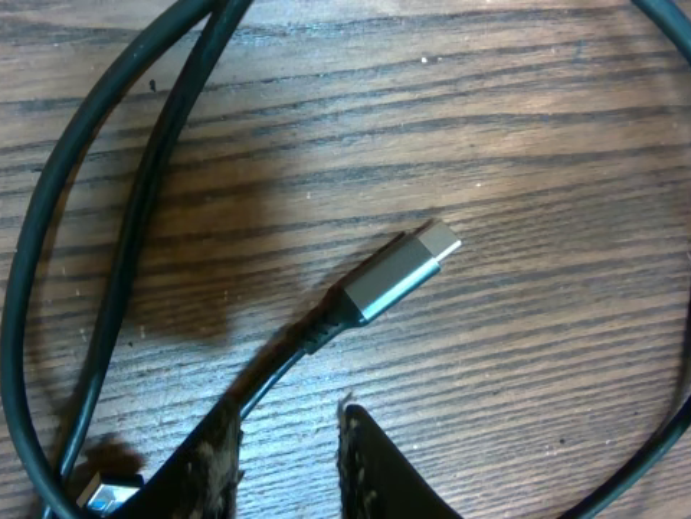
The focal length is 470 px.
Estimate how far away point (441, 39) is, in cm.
10.0
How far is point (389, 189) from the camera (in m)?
0.108
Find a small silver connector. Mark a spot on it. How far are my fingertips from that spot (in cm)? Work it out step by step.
Where the fingertips would meet: pixel (291, 426), depth ≈ 9.5 cm
Small silver connector: pixel (396, 271), depth ≈ 10.6 cm
Forward = object depth − fingertip depth = 10.6 − 9.5 = 1.1 cm
Right of the fingertips ≈ 2.4 cm
Down from the fingertips ≈ -3.1 cm
Distance = √(forward² + right² + down²) = √(1.1² + 2.4² + (-3.1)²) = 4.1 cm
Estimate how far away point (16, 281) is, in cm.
9.5
